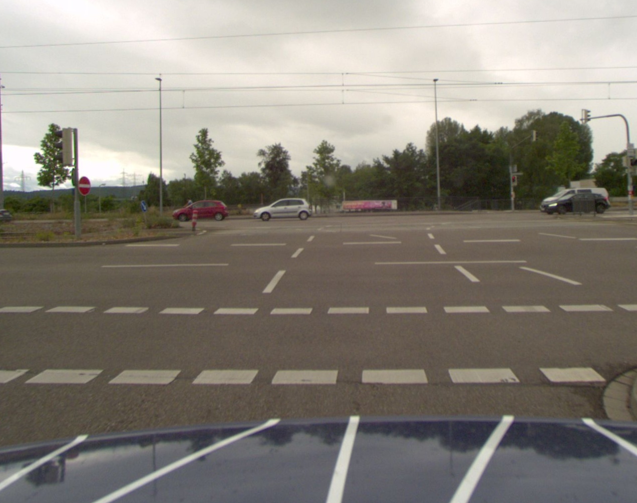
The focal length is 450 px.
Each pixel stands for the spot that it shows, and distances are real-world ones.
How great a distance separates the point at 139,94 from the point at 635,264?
1629cm

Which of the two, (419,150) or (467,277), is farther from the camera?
(419,150)

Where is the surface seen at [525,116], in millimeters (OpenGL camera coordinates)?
(32757, 21073, -66599)

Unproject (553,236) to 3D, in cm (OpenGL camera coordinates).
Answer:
(754, 48, -1392)

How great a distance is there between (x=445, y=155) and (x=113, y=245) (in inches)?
2404

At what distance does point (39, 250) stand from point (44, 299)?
22.4ft

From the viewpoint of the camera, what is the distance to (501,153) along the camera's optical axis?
68006 mm

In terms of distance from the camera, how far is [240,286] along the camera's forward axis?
8105mm

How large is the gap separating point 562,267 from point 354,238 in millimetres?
7338

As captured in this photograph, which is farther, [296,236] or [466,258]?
[296,236]

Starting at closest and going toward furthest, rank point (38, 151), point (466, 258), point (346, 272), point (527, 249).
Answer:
point (346, 272) → point (466, 258) → point (527, 249) → point (38, 151)

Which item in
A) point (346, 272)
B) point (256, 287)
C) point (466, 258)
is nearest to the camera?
point (256, 287)

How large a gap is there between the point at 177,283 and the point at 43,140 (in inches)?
1520

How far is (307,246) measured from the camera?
12.9 metres

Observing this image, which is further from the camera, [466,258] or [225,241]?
[225,241]

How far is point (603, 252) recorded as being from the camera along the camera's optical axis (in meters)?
10.6

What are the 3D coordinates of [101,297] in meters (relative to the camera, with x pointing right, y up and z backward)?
(-3.36, -0.68, -7.65)

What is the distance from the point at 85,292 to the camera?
8.07 metres

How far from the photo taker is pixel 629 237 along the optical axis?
43.4 feet

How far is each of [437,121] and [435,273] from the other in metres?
35.0

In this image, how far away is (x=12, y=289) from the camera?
28.2ft

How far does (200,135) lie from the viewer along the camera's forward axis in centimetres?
4145

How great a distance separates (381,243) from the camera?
44.3ft
